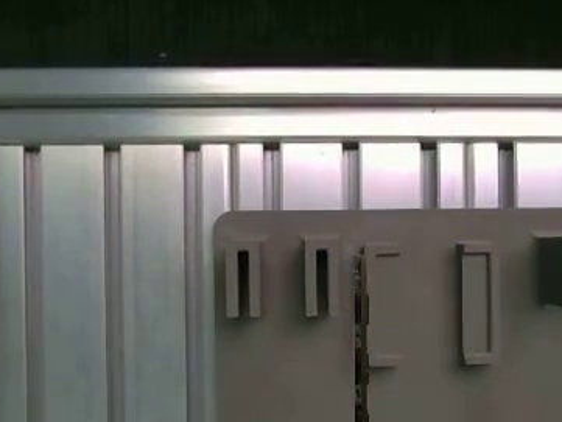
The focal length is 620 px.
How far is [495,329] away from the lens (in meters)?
0.285

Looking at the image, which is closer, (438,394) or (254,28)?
(438,394)

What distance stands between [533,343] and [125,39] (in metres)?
1.034

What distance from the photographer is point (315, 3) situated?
1170 millimetres

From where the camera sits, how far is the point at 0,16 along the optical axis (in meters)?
1.177

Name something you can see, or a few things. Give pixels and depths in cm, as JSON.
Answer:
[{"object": "metal table", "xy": [28, 340], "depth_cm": 30.9}]

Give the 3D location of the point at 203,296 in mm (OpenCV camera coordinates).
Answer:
(-38, 43, 307)

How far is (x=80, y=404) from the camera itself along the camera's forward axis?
30.6 cm

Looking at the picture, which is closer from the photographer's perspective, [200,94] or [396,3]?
[200,94]

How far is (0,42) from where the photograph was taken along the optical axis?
3.853ft

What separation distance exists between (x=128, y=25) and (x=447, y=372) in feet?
3.387

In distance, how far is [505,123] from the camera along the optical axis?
309 millimetres

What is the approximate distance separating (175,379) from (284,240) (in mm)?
88

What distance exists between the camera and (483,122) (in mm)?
310

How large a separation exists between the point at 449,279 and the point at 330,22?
0.951 metres

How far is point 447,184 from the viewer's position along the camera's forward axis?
0.308 metres

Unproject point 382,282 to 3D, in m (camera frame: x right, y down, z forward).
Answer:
(0.048, 0.034, 0.291)
